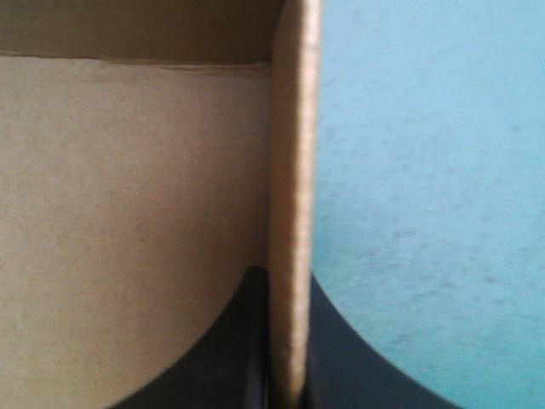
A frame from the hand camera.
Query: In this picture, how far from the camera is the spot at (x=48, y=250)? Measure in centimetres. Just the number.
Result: 17.7
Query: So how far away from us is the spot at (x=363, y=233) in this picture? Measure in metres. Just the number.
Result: 0.192
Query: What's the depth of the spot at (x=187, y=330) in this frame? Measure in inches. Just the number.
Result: 7.1
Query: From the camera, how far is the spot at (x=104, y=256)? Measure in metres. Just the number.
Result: 0.177
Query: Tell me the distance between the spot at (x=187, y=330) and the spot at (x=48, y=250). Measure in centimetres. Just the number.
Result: 6.7
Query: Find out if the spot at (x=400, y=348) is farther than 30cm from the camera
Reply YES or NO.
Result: NO.
